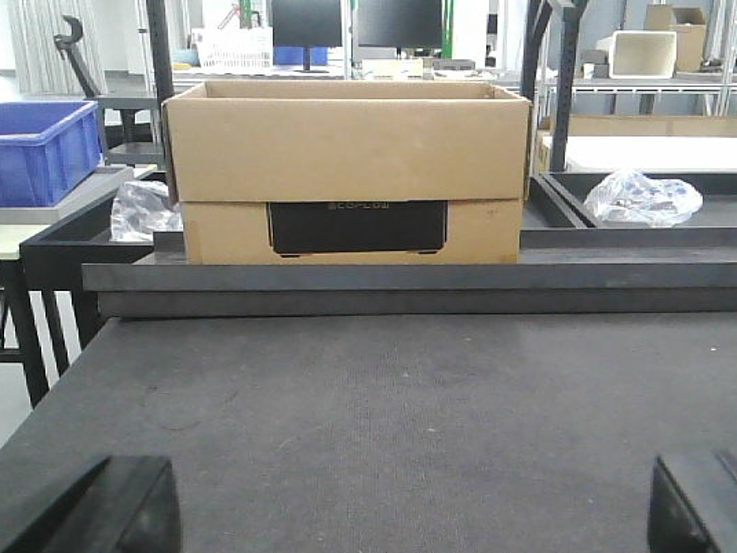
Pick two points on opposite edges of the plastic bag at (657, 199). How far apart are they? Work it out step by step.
Physical size: about 26.0 cm
Endpoints: (590, 194), (702, 203)
Size in the image = sqrt((702 - 590)^2 + (203 - 194)^2) = 112 px
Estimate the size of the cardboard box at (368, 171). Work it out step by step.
Physical size: about 44.6 cm
Endpoints: (175, 171), (525, 171)
Size in the image = 525 - 175 = 350 px
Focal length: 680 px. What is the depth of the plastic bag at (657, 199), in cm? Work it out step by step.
Depth = focal length * physical size / size in the image = 680 * 26.0 / 112 = 157.9 cm
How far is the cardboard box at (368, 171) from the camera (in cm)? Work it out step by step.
Depth = focal length * physical size / size in the image = 680 * 44.6 / 350 = 86.7 cm
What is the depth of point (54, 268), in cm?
125.4
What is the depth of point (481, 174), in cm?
90.2
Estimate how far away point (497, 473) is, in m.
0.626
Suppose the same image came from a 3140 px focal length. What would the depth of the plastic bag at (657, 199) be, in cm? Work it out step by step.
Depth = focal length * physical size / size in the image = 3140 * 26.0 / 112 = 728.9 cm
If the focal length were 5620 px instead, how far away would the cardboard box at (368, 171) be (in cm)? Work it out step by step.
Depth = focal length * physical size / size in the image = 5620 * 44.6 / 350 = 716.1 cm
